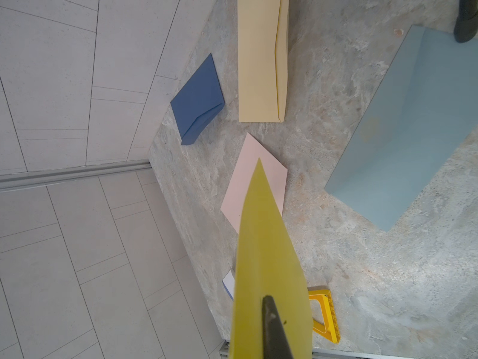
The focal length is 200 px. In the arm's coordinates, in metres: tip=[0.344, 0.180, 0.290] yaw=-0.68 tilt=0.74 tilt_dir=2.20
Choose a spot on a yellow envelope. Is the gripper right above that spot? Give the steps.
Yellow envelope: pixel (263, 15)
Spot straight below the gripper: (274, 291)
Gap right in the image ≈ -0.230 m
Gap up in the image ≈ 0.253 m
Image right, in the arm's axes = (cos(yaw), sin(yaw)) = (cos(-0.68), sin(-0.68)) = (0.778, -0.629)
Image up, in the arm's axes = (-sin(yaw), cos(yaw)) = (0.629, 0.778)
Move = gap right × image right + gap up × image up = -0.230 × (0.778, -0.629) + 0.253 × (0.629, 0.778) = (-0.020, 0.342) m
Goal = tip + move = (0.344, 0.180) + (-0.020, 0.342) = (0.324, 0.522) m
Distance to move = √((-0.020)² + 0.342²) = 0.343 m
Lined up (within 0.02 m)? 0.343 ≥ 0.02, so no
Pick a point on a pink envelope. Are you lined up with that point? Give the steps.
Pink envelope: pixel (253, 150)
Spot straight below the gripper: (274, 291)
Gap right in the image ≈ -0.259 m
Gap up in the image ≈ 0.029 m
Image right, in the arm's axes = (cos(yaw), sin(yaw)) = (cos(-0.68), sin(-0.68)) = (0.778, -0.629)
Image up, in the arm's axes = (-sin(yaw), cos(yaw)) = (0.629, 0.778)
Move = gap right × image right + gap up × image up = -0.259 × (0.778, -0.629) + 0.029 × (0.629, 0.778) = (-0.183, 0.185) m
Goal = tip + move = (0.344, 0.180) + (-0.183, 0.185) = (0.161, 0.365) m
Distance to move = √((-0.183)² + 0.185²) = 0.260 m
Lined up (within 0.02 m)? 0.260 ≥ 0.02, so no
